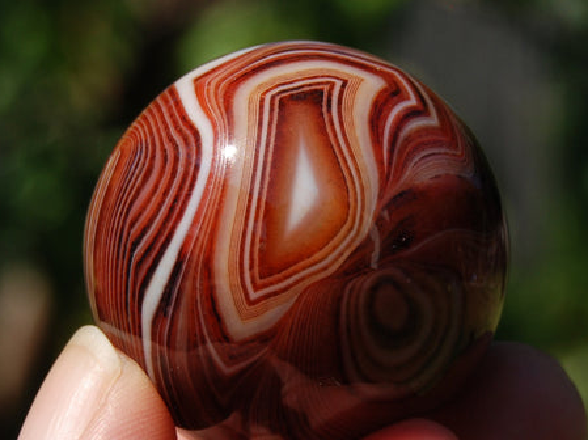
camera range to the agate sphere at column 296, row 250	11.6 cm
